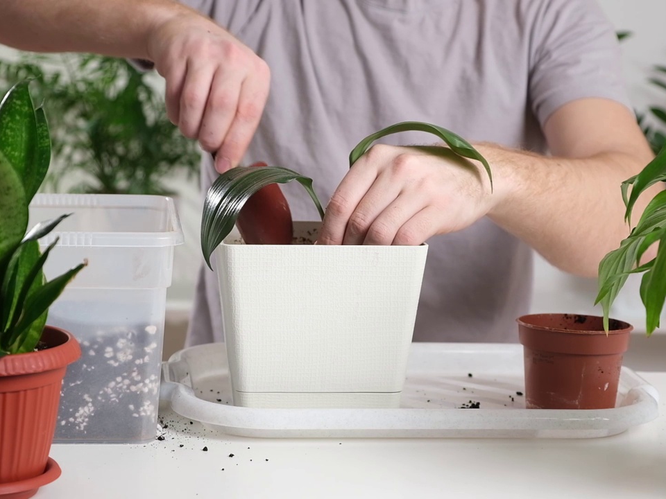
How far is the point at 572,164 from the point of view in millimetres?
1044

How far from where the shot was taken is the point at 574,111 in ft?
4.01

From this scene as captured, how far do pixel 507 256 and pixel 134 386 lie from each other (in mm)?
811

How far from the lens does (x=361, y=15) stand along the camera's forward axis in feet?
4.32

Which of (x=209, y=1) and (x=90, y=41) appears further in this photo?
(x=209, y=1)

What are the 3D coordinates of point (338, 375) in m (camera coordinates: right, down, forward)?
(0.01, 0.12, 0.69)

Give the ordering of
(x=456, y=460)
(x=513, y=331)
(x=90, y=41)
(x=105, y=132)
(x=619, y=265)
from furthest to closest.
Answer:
(x=105, y=132) → (x=513, y=331) → (x=90, y=41) → (x=456, y=460) → (x=619, y=265)

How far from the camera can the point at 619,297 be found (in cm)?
228

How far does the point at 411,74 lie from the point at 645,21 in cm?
149

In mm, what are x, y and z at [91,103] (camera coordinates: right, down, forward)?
(-748, -452, 2360)

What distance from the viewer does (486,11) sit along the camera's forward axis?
131 centimetres

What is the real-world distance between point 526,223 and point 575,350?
1.13 ft

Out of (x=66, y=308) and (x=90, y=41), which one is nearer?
(x=66, y=308)

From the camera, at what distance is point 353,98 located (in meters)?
1.31

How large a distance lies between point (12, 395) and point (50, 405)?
36 mm

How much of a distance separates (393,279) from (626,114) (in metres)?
0.77

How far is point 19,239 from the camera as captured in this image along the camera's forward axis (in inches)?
19.7

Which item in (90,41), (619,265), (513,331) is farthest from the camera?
(513,331)

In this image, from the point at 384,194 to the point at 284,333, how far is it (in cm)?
16

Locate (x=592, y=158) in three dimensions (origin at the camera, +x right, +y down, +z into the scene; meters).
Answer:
(0.39, -0.14, 1.10)

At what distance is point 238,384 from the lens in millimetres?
690

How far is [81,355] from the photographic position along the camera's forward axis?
0.62m

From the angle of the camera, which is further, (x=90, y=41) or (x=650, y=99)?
(x=650, y=99)
